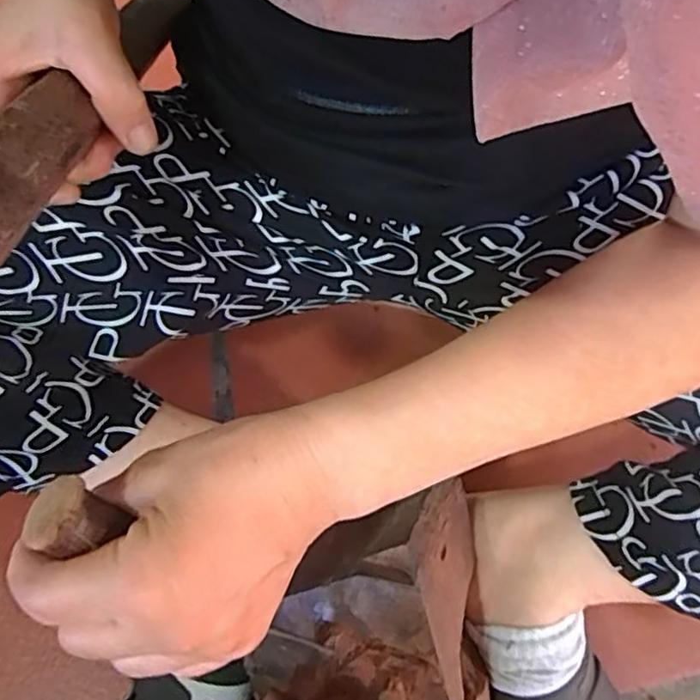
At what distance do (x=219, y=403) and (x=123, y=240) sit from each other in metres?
0.238

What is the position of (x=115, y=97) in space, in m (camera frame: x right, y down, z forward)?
(-0.102, -0.112, 0.272)

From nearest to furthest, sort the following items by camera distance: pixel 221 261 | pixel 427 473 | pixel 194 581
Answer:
pixel 194 581 < pixel 427 473 < pixel 221 261

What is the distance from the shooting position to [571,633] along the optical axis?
406mm

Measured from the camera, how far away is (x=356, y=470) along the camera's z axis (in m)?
0.249

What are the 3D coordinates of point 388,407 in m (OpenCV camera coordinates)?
(0.016, 0.020, 0.250)

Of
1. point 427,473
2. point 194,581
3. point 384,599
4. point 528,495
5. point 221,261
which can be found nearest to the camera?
point 194,581

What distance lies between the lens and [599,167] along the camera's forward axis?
321mm

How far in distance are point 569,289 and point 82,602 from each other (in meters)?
0.216

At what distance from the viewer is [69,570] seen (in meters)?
0.228

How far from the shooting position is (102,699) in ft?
1.584

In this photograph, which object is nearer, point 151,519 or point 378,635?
point 151,519

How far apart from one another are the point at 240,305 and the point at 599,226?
220 millimetres

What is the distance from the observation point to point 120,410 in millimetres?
394

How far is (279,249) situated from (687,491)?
27.0 cm

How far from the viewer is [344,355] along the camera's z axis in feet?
1.918

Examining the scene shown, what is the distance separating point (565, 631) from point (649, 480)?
4.21 inches

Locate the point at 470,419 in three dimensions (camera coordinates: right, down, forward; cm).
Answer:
(4.8, 2.5, 25.0)

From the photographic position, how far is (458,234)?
1.151 ft

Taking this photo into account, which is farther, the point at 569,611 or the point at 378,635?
the point at 569,611

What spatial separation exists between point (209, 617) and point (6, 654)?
0.351 m

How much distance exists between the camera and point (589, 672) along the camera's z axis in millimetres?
426

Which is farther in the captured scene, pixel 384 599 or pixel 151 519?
pixel 384 599
